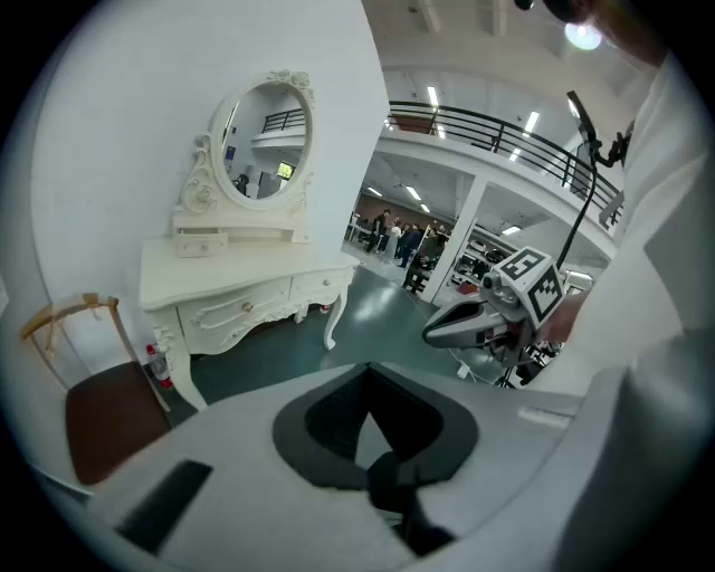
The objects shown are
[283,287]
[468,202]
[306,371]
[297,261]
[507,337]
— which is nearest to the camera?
[507,337]

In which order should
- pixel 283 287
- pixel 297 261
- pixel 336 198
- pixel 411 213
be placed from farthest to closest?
pixel 411 213
pixel 336 198
pixel 297 261
pixel 283 287

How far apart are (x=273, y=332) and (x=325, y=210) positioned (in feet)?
3.348

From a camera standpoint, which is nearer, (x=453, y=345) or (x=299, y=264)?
(x=453, y=345)

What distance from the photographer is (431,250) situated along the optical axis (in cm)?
442.0

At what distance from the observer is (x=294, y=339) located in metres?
1.206

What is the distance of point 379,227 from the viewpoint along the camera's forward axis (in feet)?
20.413

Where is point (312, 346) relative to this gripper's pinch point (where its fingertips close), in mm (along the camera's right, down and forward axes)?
(-374, 416, 1104)

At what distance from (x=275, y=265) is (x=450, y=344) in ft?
2.065

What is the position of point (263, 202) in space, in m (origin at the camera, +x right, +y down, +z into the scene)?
(-0.501, -0.427, 0.748)

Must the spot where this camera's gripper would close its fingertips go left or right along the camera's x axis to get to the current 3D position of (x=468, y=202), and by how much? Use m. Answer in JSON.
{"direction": "right", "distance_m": 2.025}

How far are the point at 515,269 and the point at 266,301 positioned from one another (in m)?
0.674

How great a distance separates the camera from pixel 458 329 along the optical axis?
18.6cm

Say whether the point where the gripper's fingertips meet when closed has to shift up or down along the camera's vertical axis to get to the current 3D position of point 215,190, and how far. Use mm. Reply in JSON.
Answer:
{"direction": "up", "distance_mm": 456}

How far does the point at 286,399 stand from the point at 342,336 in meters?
1.438

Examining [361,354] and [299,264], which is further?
[361,354]

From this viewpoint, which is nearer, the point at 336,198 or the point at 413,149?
the point at 336,198

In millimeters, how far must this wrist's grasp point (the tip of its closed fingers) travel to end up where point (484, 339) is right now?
163

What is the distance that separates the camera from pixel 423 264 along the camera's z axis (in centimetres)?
436.9

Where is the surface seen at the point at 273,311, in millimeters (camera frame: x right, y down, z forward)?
(-344, 102, 618)

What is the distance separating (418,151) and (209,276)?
4048mm

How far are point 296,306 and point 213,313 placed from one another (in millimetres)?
370

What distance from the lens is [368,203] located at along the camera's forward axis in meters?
6.383

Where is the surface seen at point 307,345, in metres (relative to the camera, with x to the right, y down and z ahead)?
(-0.398, 0.459, 1.204)

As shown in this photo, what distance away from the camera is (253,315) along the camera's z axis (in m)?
0.533

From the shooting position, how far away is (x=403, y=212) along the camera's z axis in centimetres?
624.7

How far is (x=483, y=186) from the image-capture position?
245.3cm
